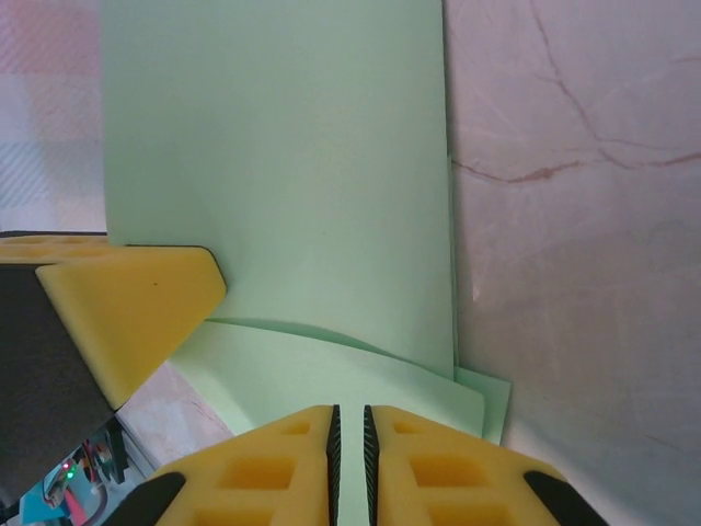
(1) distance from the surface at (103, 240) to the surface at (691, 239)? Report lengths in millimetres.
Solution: about 140 mm
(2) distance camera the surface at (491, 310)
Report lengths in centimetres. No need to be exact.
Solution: about 9 cm
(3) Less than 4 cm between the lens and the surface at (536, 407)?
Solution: no
